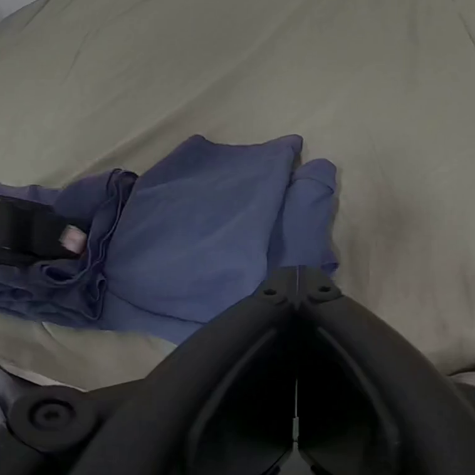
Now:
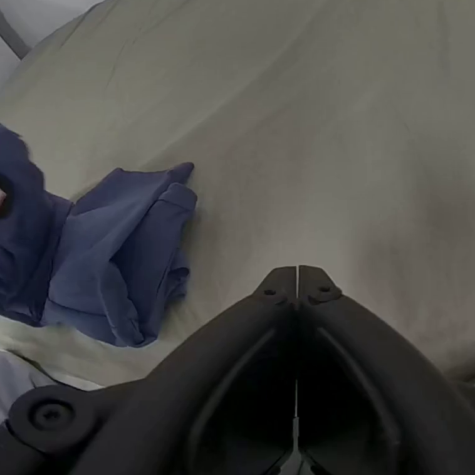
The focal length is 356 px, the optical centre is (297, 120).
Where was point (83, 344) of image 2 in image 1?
[40, 337]
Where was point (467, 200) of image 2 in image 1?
[426, 214]
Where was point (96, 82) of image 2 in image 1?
[59, 67]
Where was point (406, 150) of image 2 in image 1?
[368, 160]
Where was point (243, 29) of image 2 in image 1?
[212, 25]
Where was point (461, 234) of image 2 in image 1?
[419, 247]
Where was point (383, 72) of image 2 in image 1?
[350, 81]
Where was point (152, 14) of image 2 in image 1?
[121, 1]
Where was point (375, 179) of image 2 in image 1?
[336, 188]
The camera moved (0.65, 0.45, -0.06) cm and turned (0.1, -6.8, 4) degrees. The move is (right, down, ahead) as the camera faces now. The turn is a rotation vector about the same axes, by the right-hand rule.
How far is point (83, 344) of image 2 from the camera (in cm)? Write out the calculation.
Match in image 1: (40, 337)
Lens distortion: too large to triangulate
Depth ~ 26.6 cm
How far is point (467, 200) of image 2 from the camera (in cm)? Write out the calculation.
Match in image 1: (426, 214)
Lens distortion: too large to triangulate
Depth ~ 23.2 cm
